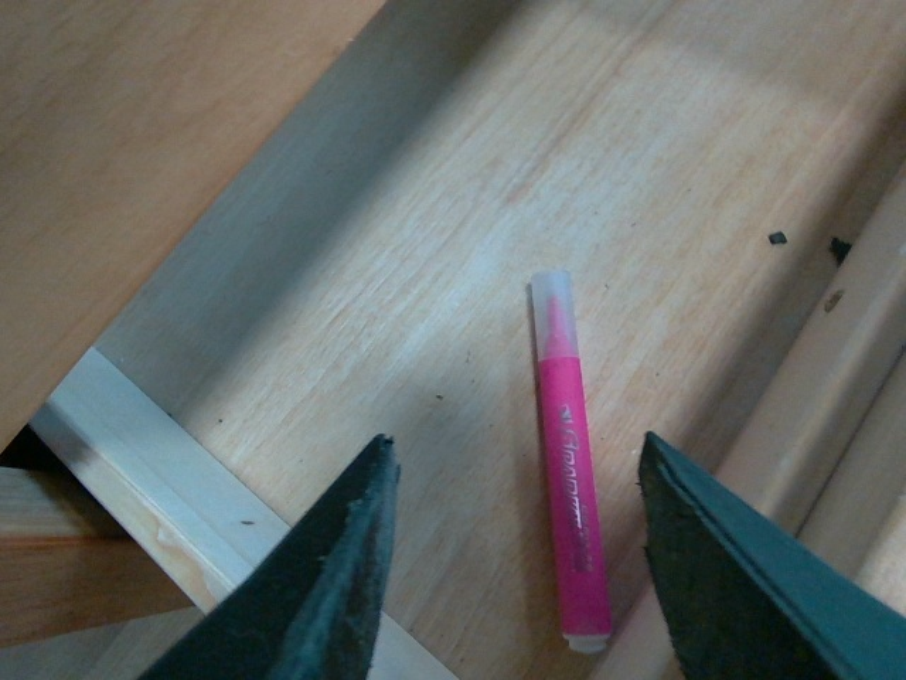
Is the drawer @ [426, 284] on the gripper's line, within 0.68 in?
No.
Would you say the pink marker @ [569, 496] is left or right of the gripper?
Right.
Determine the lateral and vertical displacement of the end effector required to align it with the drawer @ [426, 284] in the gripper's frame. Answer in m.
0.020 m to the left; 0.029 m down.
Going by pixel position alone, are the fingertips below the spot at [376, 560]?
No.
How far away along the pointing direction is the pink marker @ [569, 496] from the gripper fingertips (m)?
0.066 m.
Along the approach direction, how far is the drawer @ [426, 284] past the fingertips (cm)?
14.9 cm.
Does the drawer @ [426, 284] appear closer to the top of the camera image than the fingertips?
Yes.
